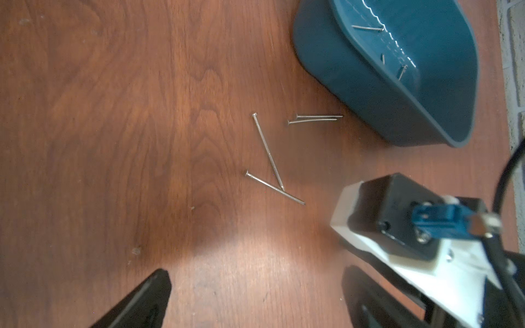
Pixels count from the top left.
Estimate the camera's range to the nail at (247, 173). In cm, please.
It's roughly 16.5 centimetres from the lens.

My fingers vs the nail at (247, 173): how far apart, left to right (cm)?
Close to 1.1 centimetres to the left.

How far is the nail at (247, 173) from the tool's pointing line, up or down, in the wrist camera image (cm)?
The nail at (247, 173) is 0.8 centimetres up.

